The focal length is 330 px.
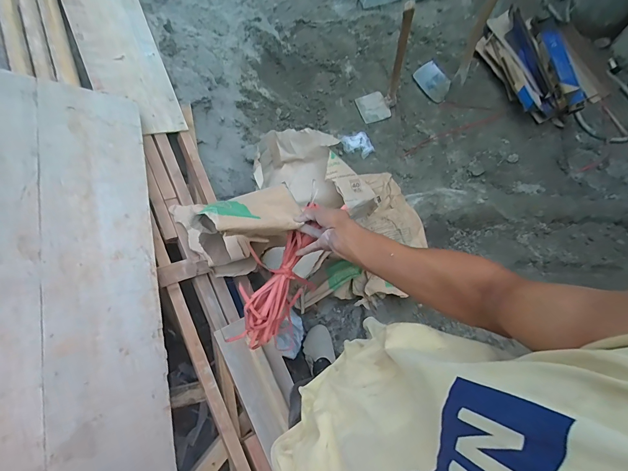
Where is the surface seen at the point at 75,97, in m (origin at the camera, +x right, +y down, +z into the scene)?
(-0.660, -0.384, 0.917)

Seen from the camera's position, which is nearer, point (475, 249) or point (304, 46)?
point (475, 249)

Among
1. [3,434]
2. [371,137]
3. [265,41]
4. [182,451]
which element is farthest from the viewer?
[371,137]

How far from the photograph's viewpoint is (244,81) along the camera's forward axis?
4.972ft

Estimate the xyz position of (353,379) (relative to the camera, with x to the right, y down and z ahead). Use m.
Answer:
(0.054, 0.194, 0.446)

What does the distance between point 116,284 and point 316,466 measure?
711 millimetres

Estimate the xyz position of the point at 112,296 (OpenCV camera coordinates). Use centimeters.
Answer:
(-51.6, 15.6, 84.8)

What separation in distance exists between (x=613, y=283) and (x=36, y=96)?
193.4 cm

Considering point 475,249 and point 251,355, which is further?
point 475,249

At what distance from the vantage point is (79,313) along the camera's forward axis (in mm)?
795

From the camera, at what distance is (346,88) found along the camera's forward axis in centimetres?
178.5

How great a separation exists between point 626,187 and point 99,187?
2.188 meters

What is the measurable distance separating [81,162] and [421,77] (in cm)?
165.1

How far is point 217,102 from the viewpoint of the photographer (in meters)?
1.390

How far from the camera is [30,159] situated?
2.643 ft

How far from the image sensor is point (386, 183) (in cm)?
146.3

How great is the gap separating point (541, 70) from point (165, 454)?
222.0cm

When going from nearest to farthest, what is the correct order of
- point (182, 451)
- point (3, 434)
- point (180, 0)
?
point (3, 434) → point (182, 451) → point (180, 0)

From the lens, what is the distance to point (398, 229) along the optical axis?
137.4 centimetres

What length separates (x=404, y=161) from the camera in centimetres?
168.8

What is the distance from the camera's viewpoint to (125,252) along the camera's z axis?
89.4 centimetres

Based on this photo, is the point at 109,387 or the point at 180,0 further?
the point at 180,0

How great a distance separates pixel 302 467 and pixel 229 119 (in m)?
1.338
